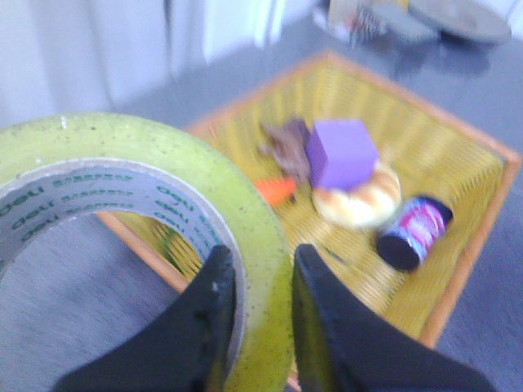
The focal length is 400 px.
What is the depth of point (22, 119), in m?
0.430
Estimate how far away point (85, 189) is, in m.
0.117
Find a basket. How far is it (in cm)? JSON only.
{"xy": [442, 158], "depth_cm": 50.6}
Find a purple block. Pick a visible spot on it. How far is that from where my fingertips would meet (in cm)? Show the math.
Where the fingertips would meet: at (260, 294), depth ≈ 11.6 cm
Purple block: at (341, 151), depth ≈ 43.6 cm
Forward = object depth - fingertip depth = 43.6 - 11.6 = 32.0 cm
Right of the fingertips ≈ 8.7 cm
Down from the fingertips ≈ -6.4 cm
Straight-line distance = sqrt(forward^2 + right^2 + down^2) = sqrt(32.0^2 + 8.7^2 + (-6.4)^2) = 33.8 cm
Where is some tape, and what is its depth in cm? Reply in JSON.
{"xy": [69, 167], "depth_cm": 10.7}
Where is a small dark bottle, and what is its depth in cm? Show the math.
Location: (405, 241)
Opposite edges: (389, 263), (437, 200)
Apparent size = sqrt((437 - 389)^2 + (263 - 200)^2) = 79 px
Physical size ≈ 8.5 cm
Depth = focal length * physical size / apparent size = 400 * 8.5 / 79 = 43.0 cm
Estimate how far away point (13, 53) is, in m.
0.379
